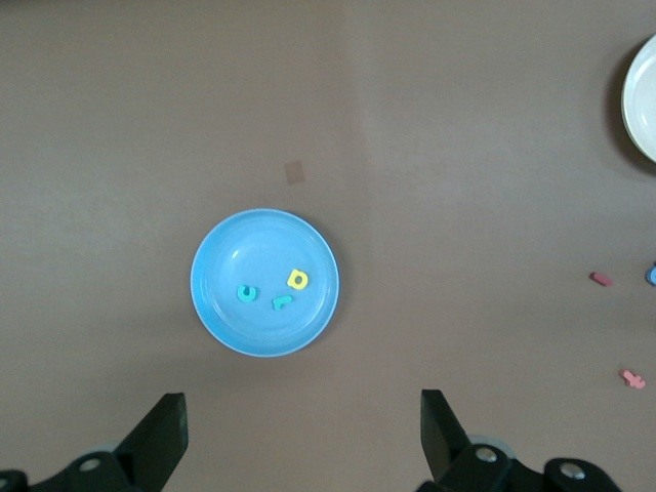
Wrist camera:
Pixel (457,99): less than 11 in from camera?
No
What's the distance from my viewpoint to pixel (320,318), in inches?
21 in
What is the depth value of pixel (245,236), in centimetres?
54 cm
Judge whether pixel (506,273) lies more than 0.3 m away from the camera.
Yes
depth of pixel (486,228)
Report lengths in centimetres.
55 cm
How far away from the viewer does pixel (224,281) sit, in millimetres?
545 mm
